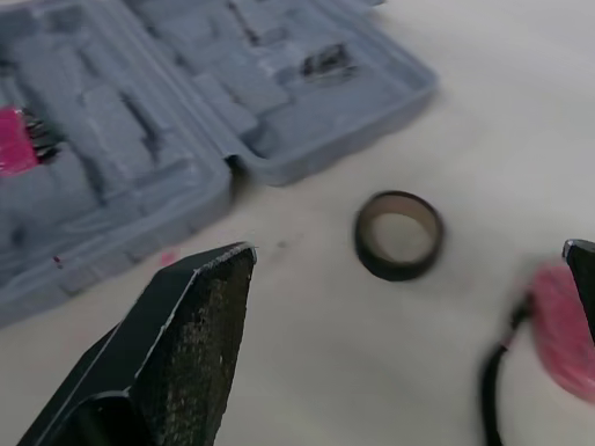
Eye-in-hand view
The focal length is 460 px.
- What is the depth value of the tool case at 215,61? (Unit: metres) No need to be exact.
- 0.28 m
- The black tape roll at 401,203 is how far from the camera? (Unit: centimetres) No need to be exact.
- 22 cm
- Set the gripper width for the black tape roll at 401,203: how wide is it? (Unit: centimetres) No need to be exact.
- 4 cm
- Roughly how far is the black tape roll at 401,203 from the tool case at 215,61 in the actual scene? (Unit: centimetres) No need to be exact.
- 15 cm
